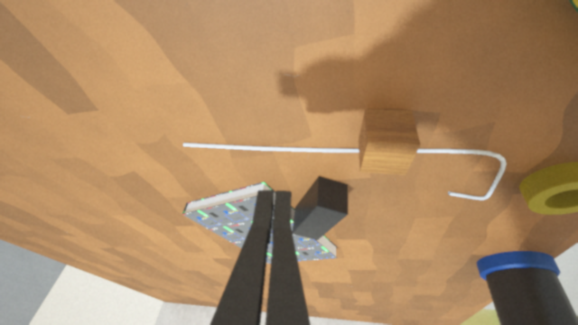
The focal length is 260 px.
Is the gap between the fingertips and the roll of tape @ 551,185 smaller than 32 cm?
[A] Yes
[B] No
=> [A]
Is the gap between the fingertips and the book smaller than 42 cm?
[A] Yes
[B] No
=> [A]
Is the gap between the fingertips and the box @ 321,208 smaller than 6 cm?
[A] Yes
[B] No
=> [B]
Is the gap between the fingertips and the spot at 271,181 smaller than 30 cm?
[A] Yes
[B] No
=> [A]
